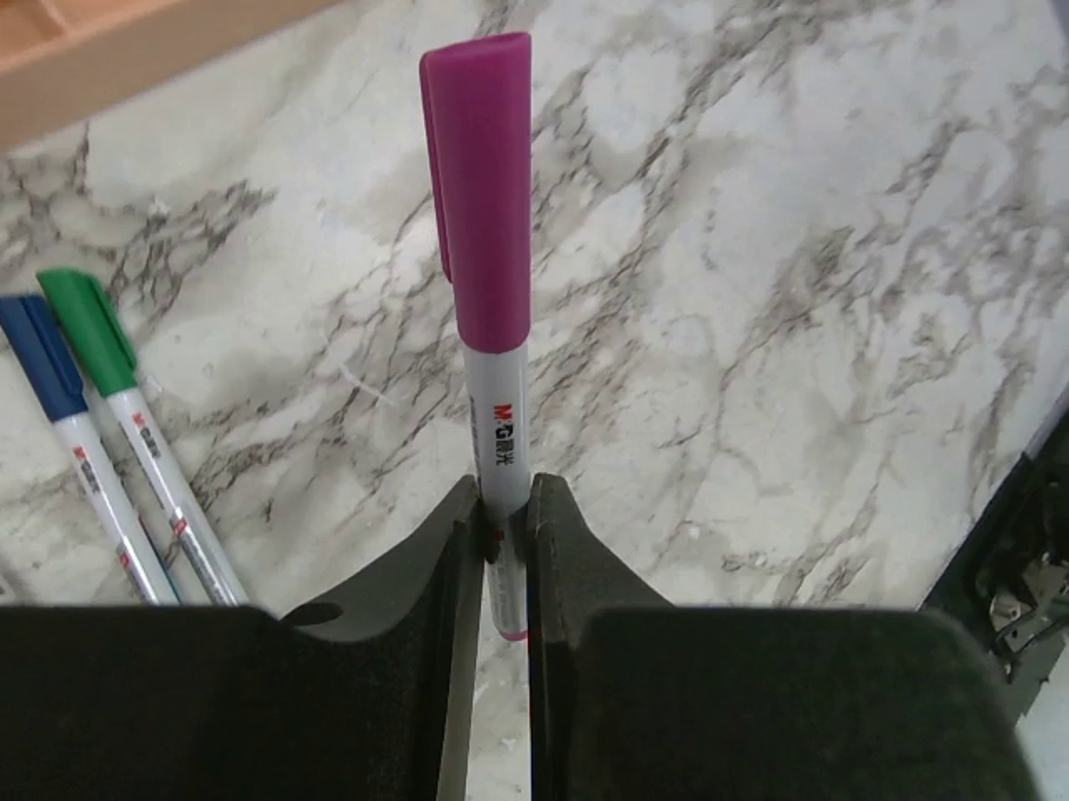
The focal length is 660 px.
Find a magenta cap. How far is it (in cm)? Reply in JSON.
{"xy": [473, 82], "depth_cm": 7.0}
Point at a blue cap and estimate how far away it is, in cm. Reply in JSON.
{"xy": [27, 321], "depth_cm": 19.2}
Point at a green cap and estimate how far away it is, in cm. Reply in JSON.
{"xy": [75, 296], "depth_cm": 19.8}
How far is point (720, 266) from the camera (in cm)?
32.6
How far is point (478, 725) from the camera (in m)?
0.26
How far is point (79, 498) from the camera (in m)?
0.21
